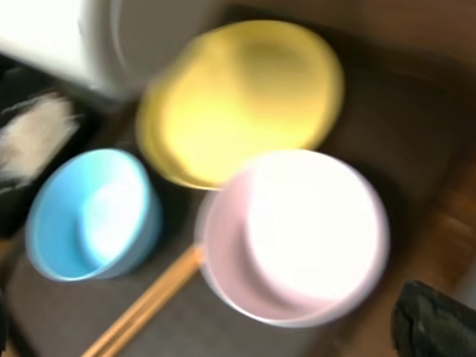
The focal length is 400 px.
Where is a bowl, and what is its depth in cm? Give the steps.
Pixel: (95, 213)
Endpoints: (29, 214), (159, 214)
Size in pixels = 159 - 29 = 130 px
Actual size ≈ 12.4 cm
Distance from the camera = focal length * actual size / size in pixels = 400 * 12.4 / 130 = 38.2 cm
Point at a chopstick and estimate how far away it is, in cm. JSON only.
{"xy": [103, 350], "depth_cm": 32.7}
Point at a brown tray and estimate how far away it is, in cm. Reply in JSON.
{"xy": [403, 136], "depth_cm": 30.3}
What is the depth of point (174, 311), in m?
0.317
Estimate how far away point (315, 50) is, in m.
0.349
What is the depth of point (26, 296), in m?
0.386
